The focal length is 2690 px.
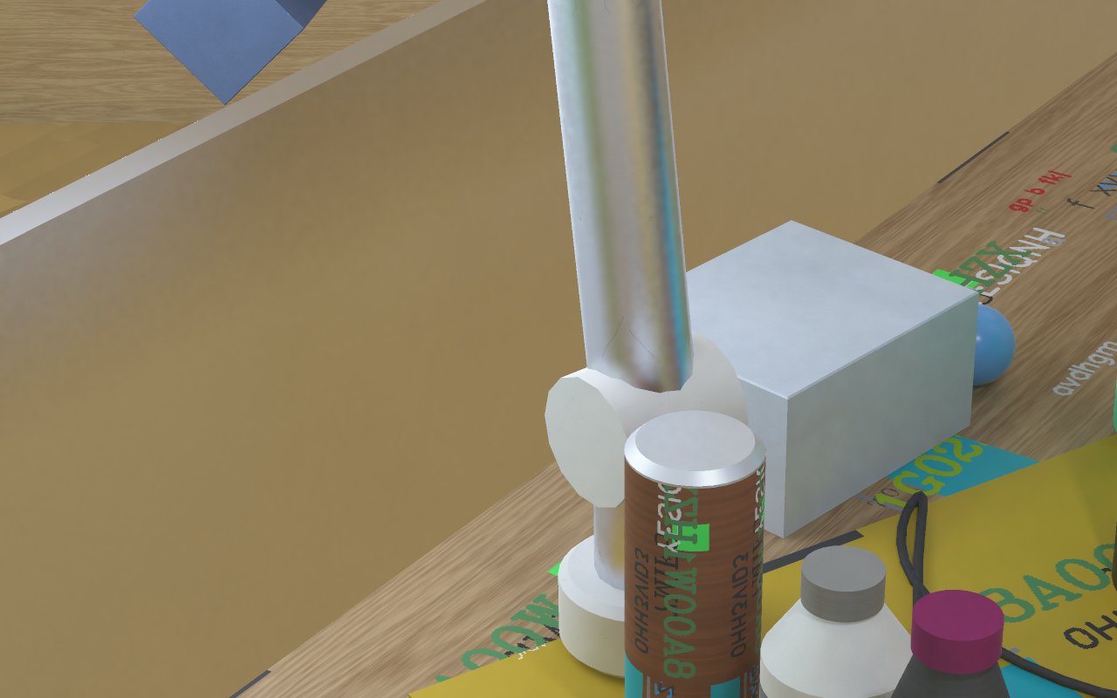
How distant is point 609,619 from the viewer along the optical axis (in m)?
1.09

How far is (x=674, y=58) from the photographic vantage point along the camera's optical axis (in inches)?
64.25

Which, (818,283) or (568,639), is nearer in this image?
(568,639)

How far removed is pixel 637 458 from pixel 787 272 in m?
0.29

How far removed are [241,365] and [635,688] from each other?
391mm

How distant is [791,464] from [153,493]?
0.34 metres

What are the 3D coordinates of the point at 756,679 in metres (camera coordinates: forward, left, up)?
(1.047, -0.077, -0.128)

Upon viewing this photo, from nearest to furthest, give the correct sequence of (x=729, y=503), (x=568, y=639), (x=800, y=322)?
(x=729, y=503), (x=568, y=639), (x=800, y=322)

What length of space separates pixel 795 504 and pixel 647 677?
0.18 metres

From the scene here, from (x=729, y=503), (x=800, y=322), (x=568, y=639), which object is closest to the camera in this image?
(x=729, y=503)

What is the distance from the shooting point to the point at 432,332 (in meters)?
1.50

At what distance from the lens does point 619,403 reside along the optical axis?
1045 millimetres

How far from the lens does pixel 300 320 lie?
139.4 cm

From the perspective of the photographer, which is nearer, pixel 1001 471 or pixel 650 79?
pixel 650 79

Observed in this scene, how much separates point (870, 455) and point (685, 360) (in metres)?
0.20

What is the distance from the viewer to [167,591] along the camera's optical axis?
1.36 meters

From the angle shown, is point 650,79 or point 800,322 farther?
point 800,322

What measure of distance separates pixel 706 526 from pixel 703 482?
0.061ft

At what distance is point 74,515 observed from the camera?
1289 mm

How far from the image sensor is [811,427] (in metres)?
1.18

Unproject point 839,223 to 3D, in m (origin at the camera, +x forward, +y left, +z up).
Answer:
(1.875, -0.195, 0.087)

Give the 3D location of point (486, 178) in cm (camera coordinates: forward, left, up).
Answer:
(150.0, 4.0, 9.5)

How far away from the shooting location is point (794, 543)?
1.19 meters
